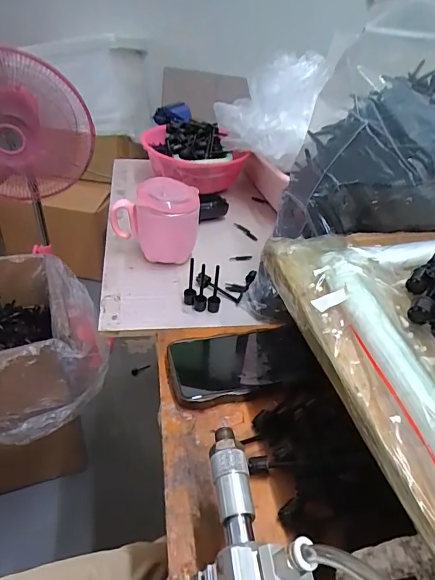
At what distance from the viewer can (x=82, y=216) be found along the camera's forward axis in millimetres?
1504

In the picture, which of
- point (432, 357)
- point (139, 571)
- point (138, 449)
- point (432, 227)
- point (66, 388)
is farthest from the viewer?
point (138, 449)

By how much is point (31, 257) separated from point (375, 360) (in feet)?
3.006

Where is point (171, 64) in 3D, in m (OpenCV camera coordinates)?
(-0.156, -0.768, 1.439)

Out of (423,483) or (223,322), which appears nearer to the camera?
(423,483)

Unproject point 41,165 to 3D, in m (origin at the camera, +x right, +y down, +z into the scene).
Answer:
(-0.407, -0.287, 0.975)

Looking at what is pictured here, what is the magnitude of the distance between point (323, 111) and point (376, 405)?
12.64 inches

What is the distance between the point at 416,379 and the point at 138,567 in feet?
1.263

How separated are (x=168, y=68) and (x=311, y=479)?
1472 millimetres

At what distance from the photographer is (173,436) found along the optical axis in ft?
1.203

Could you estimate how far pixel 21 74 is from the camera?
32.49 inches

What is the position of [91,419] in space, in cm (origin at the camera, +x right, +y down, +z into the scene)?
(-34.9, 35.9, 116.9)

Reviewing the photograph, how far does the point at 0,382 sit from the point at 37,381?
0.083m

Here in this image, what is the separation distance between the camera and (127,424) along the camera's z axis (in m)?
1.178

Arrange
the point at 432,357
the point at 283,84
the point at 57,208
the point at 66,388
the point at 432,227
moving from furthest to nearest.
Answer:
1. the point at 57,208
2. the point at 66,388
3. the point at 283,84
4. the point at 432,227
5. the point at 432,357

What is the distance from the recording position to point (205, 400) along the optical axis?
38.6cm

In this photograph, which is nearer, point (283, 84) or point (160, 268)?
point (160, 268)

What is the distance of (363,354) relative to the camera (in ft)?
0.865

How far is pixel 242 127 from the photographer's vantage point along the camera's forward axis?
0.662 meters

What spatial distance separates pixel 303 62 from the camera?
1.974 feet

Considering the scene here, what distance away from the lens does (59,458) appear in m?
0.952

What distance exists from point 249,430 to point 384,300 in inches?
6.64

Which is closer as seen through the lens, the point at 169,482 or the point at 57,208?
the point at 169,482
